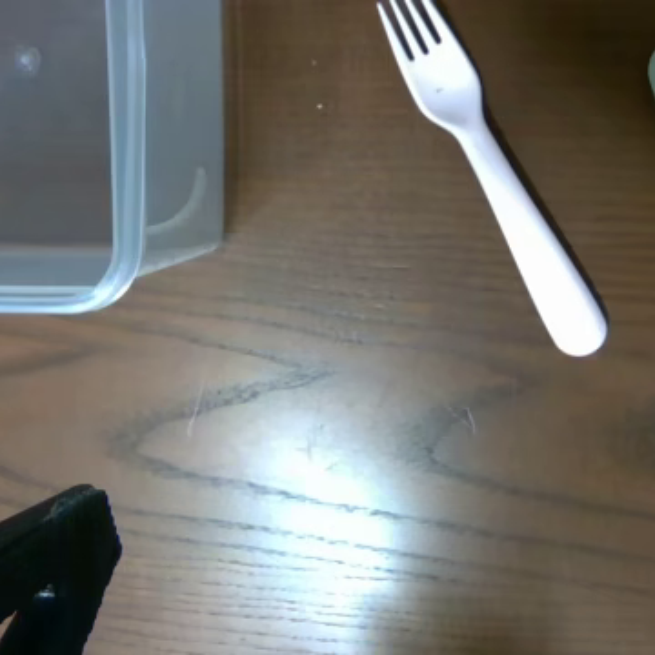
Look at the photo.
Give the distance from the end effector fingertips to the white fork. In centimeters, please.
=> About 19.3cm
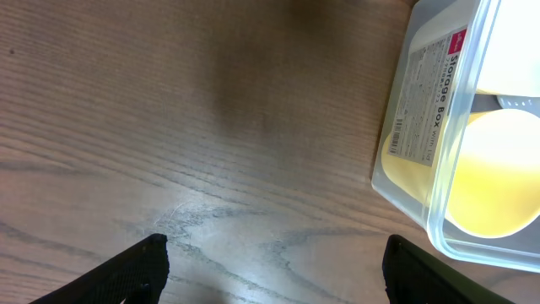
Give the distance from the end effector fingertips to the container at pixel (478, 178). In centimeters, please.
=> About 14.5cm
